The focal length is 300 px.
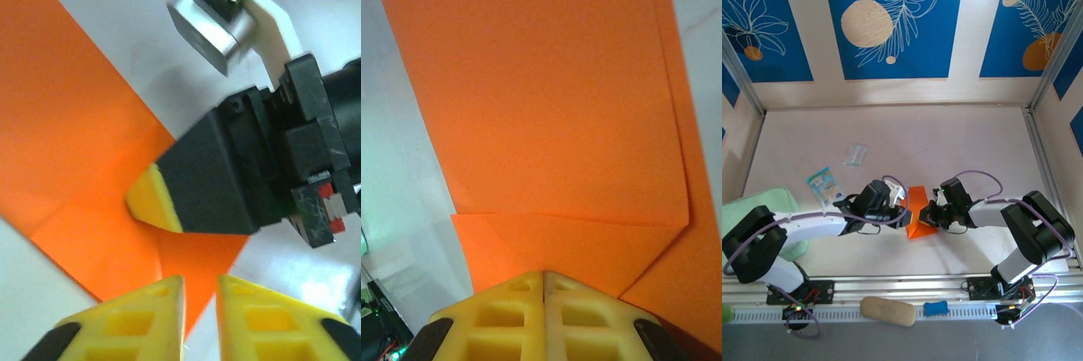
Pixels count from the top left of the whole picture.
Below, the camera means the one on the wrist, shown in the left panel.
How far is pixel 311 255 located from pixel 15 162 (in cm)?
22.6

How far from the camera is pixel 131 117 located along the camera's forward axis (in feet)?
0.58

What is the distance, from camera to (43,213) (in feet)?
0.47

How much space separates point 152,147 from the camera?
0.18 meters

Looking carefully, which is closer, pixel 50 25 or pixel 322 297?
pixel 50 25

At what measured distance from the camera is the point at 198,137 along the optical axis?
12.8 centimetres

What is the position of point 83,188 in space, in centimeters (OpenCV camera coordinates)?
(-4.9, 0.4, 15.4)

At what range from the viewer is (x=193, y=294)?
176mm

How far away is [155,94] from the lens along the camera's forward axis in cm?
18.8

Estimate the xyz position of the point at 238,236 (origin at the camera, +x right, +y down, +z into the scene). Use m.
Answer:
(0.039, 0.038, 0.198)

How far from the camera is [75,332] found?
0.201 ft

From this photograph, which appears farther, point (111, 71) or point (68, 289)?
point (111, 71)

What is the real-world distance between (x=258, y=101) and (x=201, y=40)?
47mm

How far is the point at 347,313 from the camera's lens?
259mm

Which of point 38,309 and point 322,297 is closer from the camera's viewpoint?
point 38,309

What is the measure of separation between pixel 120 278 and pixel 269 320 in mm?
102

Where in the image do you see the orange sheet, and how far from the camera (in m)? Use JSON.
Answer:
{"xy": [44, 135], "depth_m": 0.149}

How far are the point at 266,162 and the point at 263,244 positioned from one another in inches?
4.16
